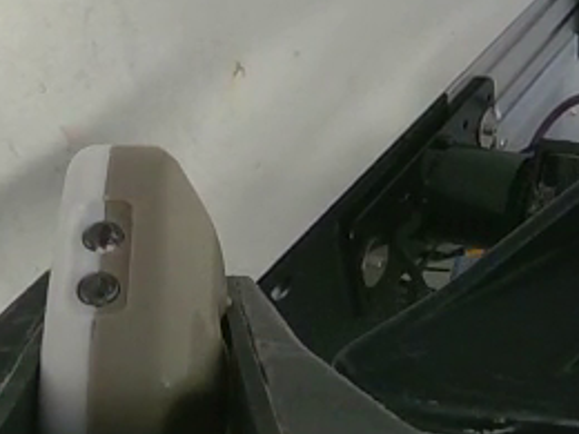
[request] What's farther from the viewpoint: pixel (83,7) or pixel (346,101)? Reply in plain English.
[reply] That's pixel (346,101).
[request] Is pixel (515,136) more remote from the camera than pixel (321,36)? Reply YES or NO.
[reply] YES
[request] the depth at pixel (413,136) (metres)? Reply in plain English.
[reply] Looks like 0.541 metres.
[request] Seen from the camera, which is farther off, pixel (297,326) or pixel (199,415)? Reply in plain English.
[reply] I'd go with pixel (297,326).
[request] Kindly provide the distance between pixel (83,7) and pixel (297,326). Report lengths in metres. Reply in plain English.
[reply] My estimate is 0.227 metres.
